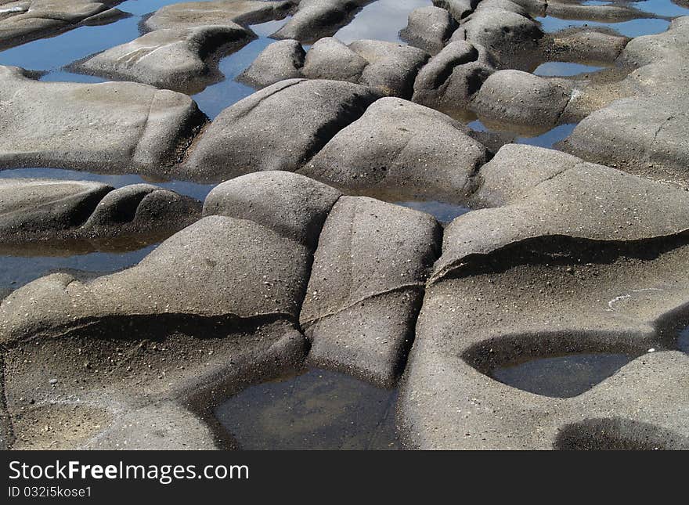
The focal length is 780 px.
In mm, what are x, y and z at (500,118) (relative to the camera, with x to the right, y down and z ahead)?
(2003, -1717, 10055)

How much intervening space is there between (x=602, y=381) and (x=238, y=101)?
257 inches

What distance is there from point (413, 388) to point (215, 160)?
457 centimetres

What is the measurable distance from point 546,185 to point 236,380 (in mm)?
3400

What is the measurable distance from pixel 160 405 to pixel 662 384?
11.1 ft

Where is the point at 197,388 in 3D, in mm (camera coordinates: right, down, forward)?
(-1042, 967, 5562)

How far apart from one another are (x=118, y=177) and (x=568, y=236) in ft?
17.0

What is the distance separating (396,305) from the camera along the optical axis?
19.8 feet

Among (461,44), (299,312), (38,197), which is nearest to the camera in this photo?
(299,312)

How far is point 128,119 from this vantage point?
31.9ft

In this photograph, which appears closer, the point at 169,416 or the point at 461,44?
the point at 169,416

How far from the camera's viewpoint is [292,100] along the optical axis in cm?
938

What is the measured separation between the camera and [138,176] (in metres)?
9.02

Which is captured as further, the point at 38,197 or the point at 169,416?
the point at 38,197

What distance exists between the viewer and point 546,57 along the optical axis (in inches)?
480

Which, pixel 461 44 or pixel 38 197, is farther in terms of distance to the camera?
pixel 461 44

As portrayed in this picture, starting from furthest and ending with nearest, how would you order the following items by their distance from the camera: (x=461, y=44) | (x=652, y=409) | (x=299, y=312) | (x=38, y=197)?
1. (x=461, y=44)
2. (x=38, y=197)
3. (x=299, y=312)
4. (x=652, y=409)

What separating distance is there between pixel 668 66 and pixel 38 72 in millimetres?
9332

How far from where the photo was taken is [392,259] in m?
6.34

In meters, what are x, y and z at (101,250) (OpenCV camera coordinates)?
(-2.37, -0.02, 7.66)

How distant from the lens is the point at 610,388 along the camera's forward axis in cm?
526

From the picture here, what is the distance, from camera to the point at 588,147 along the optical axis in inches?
353

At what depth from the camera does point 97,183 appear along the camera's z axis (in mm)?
7984
